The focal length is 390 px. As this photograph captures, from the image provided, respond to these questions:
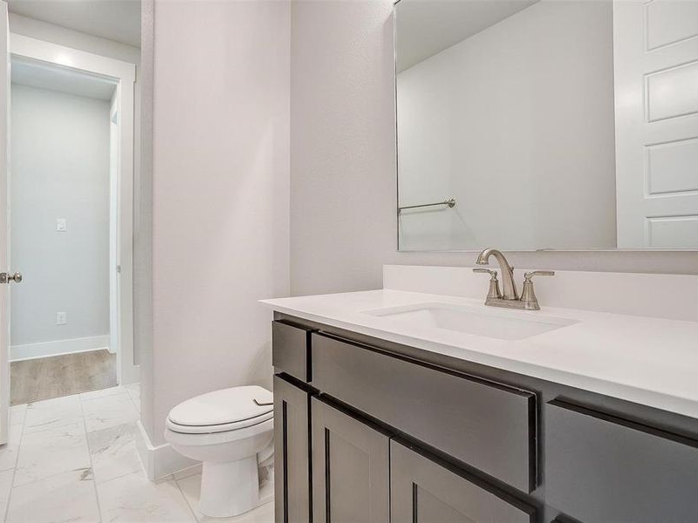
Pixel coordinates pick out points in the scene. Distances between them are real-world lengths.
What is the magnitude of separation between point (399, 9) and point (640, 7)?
0.87 m

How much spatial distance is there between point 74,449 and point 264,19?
2412 mm

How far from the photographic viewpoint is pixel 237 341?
6.43 ft

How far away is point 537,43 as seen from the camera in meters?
1.15

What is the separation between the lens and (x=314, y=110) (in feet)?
6.52

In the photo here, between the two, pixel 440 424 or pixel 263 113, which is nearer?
pixel 440 424

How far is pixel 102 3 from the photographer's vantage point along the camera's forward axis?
2.46 meters

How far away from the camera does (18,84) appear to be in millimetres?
3424

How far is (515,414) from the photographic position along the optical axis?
58 cm

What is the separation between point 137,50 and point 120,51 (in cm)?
13

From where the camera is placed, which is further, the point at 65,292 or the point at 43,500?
the point at 65,292

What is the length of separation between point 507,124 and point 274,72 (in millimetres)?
1402

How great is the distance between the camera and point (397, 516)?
77 centimetres

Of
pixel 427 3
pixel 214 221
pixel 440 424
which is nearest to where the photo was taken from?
pixel 440 424

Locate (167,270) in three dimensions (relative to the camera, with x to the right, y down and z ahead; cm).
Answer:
(-82, 4, 174)

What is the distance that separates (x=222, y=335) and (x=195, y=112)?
1068 millimetres

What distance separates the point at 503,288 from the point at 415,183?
1.84ft

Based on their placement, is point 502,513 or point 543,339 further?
point 543,339

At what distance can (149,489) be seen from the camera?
1.62 m

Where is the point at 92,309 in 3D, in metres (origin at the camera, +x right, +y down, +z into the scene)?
(-2.56, 0.47, 3.84)

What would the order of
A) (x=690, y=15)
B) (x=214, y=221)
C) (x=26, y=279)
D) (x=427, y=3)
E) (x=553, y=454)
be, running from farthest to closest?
(x=26, y=279) → (x=214, y=221) → (x=427, y=3) → (x=690, y=15) → (x=553, y=454)

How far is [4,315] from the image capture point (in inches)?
73.2

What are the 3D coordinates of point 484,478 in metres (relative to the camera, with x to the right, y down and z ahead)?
(0.22, 0.35, 0.64)
